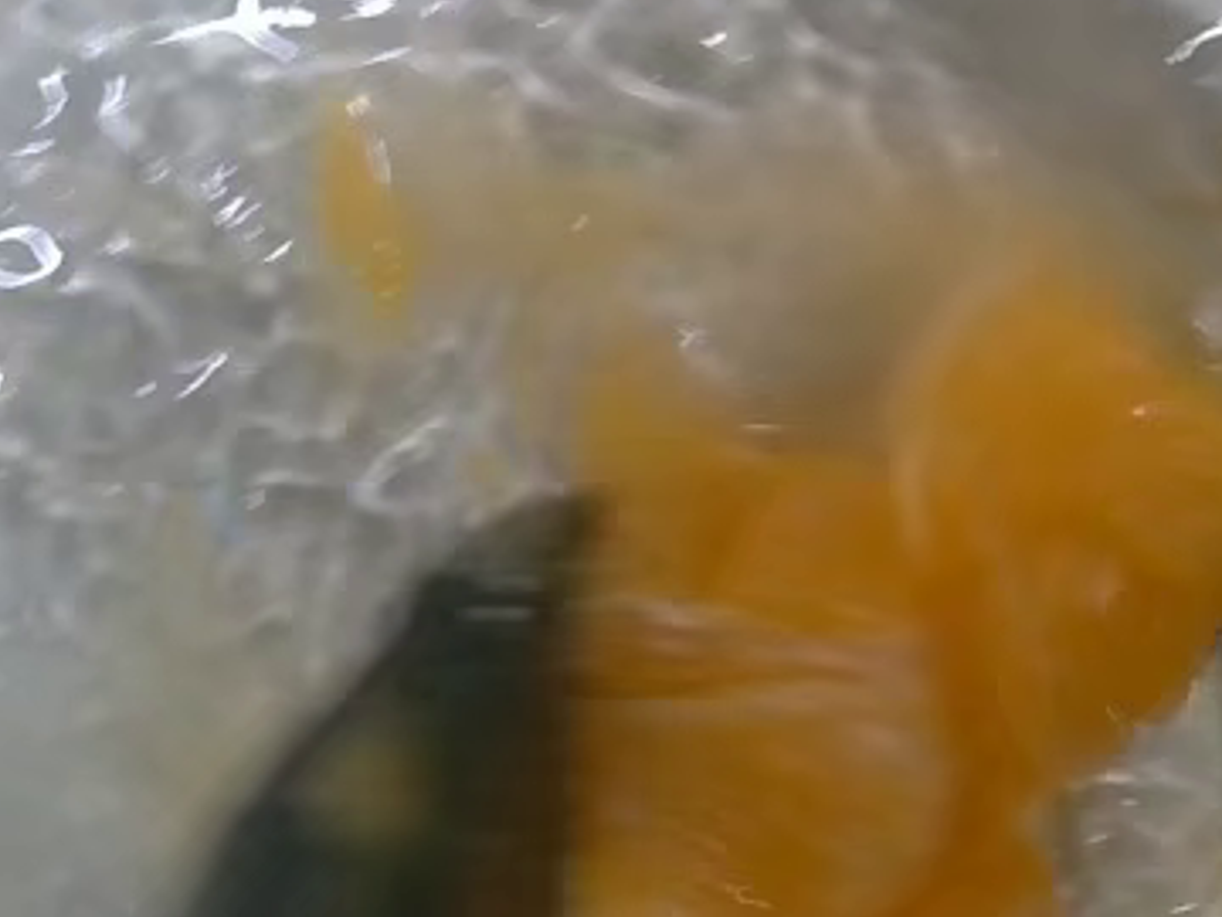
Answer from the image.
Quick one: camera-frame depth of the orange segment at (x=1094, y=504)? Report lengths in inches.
Roughly 3.5 inches.
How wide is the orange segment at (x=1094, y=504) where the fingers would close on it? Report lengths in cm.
I'd estimate 2.8 centimeters.
